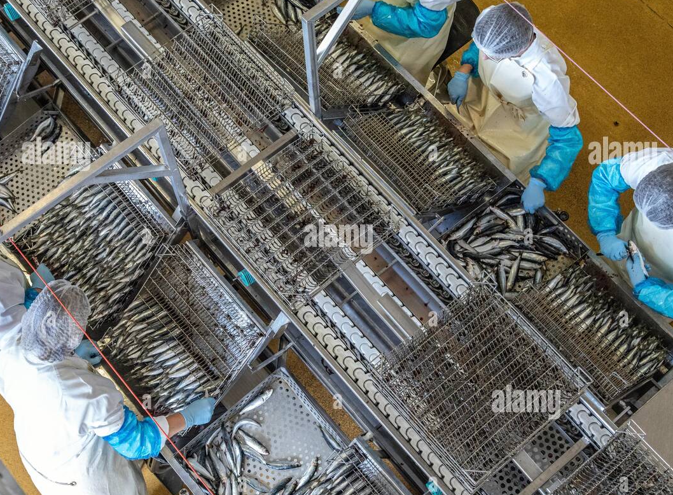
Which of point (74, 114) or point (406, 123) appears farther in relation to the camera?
point (74, 114)

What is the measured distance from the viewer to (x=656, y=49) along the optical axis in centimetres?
620

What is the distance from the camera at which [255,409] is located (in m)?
4.02

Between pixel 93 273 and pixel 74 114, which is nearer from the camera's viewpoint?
pixel 93 273

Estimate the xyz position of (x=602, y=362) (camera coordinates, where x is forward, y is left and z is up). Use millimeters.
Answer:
(3840, -1498, -652)

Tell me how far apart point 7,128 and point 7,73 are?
1.47ft

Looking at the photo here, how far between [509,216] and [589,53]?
265cm

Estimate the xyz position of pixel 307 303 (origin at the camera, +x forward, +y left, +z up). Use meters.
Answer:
(3.55, 0.15, -0.29)

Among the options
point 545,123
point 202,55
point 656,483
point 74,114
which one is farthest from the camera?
point 74,114

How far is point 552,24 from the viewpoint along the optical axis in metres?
6.22

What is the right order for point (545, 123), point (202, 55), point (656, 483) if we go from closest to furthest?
point (656, 483)
point (202, 55)
point (545, 123)

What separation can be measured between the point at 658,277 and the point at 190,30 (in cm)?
323

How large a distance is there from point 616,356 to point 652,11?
3.94m

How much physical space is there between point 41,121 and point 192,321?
1950 millimetres

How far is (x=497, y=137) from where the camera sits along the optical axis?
4747mm

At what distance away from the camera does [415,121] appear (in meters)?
4.50

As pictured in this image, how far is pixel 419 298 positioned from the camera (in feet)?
12.5

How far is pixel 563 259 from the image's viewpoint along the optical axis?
4265mm

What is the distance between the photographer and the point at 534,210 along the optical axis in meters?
4.33

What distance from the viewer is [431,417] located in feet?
10.7

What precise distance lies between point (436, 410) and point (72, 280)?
2.26 meters

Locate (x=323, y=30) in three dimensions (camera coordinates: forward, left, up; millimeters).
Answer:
(4759, 90, 1495)

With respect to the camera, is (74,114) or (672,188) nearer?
(672,188)
